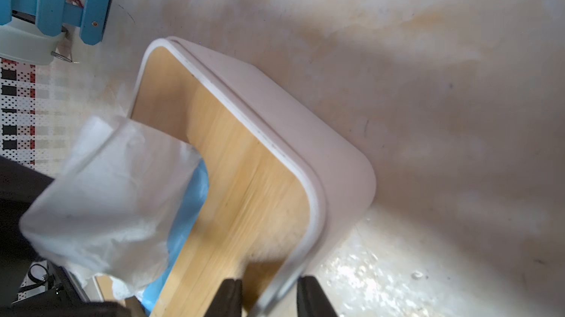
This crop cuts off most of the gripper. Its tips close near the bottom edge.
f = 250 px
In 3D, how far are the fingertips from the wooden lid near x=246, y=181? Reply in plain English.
0.041m, roughly.
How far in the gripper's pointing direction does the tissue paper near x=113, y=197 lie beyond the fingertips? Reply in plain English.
0.018m forward.
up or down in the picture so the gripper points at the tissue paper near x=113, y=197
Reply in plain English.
Up, in the camera frame.
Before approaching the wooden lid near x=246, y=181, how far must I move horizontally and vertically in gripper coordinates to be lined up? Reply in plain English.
Shift 0.008m to the left and 0.036m up.
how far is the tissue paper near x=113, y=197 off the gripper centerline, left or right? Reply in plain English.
Just about 0.061m to the left.
